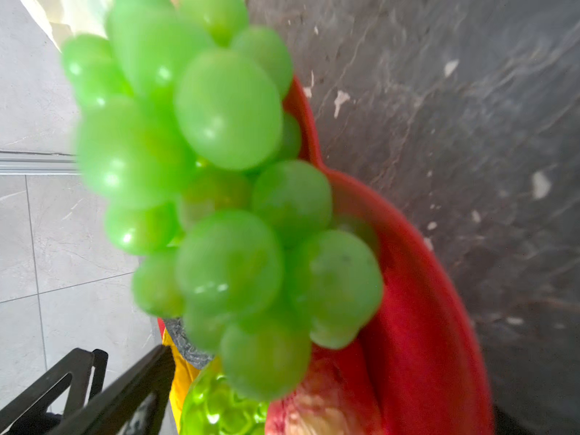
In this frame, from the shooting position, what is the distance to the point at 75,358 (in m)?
0.20

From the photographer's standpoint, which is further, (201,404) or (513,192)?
(201,404)

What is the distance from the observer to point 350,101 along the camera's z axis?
11.4 centimetres

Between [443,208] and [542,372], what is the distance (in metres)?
0.06

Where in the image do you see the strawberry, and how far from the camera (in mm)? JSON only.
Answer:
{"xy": [321, 399], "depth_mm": 86}

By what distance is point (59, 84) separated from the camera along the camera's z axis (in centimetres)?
44.4

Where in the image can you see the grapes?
(223, 180)

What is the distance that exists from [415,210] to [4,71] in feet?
2.06

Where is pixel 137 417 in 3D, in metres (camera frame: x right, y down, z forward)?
(-0.047, 0.059, 0.077)

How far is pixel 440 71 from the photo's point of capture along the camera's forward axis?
8.6cm

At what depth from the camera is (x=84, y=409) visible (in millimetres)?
64

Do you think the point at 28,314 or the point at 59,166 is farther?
the point at 59,166

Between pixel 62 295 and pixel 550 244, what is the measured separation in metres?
0.75

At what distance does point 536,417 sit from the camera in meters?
0.08

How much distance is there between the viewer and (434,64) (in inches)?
3.42

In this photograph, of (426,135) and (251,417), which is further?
(251,417)

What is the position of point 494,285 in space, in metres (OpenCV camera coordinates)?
(0.069, 0.021, 0.081)

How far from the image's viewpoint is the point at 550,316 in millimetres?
72

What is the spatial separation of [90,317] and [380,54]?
2.348ft
